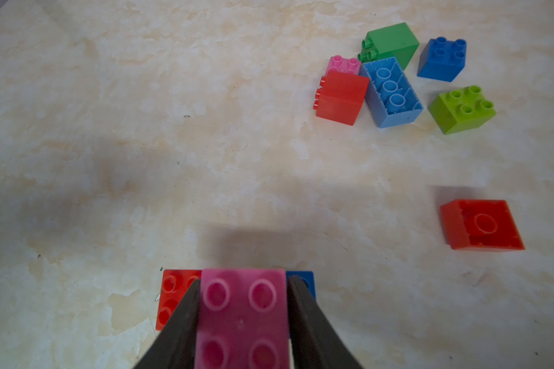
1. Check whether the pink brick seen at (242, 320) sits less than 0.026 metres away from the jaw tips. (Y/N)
Y.
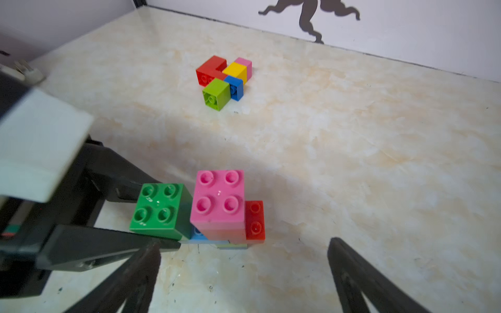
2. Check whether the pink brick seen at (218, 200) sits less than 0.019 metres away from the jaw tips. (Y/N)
N.
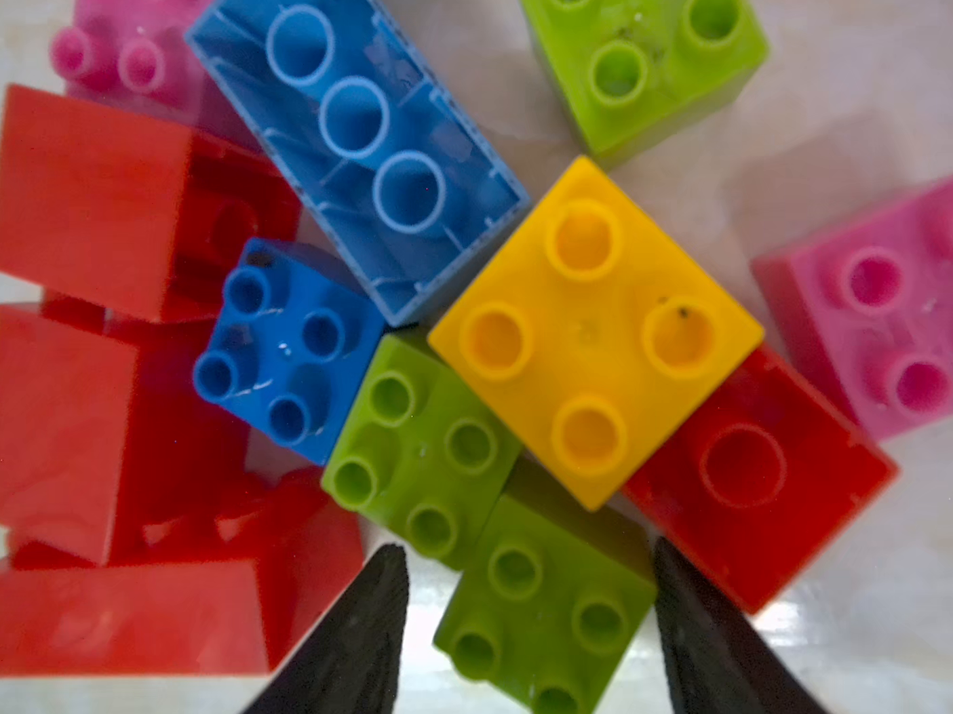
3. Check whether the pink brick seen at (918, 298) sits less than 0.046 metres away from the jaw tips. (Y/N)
N.
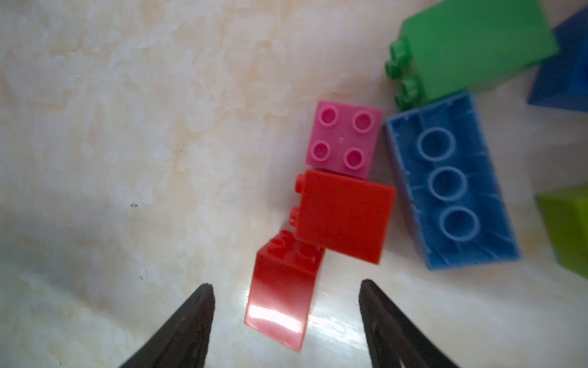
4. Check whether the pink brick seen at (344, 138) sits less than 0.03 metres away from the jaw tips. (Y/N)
N.
